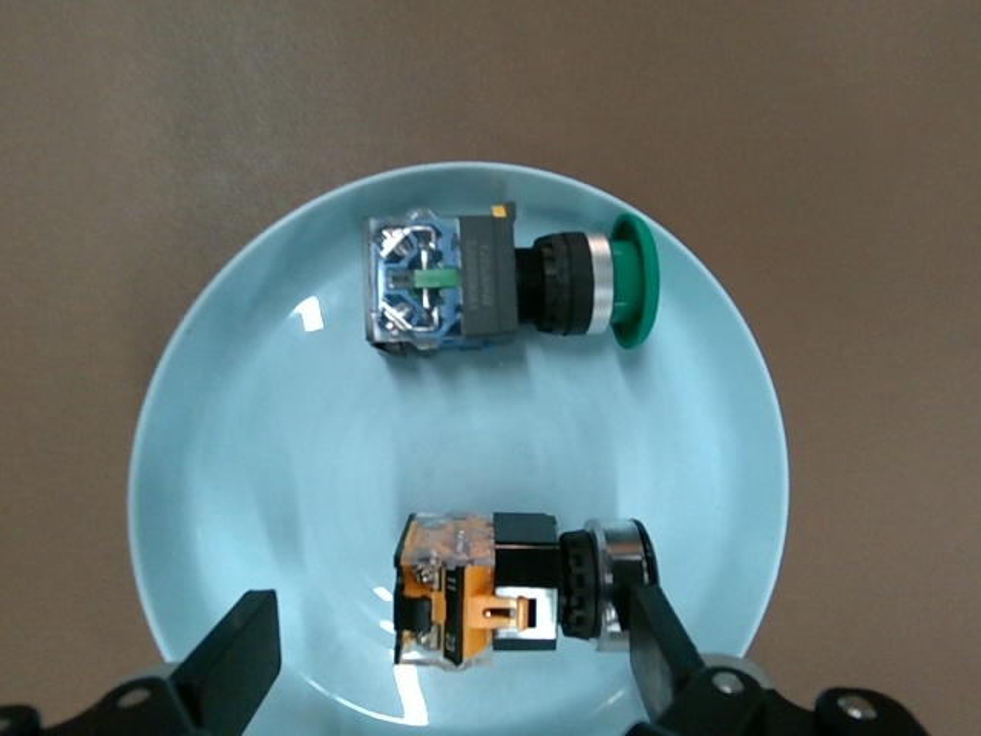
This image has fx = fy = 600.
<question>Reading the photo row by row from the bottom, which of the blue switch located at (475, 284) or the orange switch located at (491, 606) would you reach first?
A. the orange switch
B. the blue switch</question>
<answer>A.</answer>
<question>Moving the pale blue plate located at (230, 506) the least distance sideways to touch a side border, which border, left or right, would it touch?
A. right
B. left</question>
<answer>B.</answer>
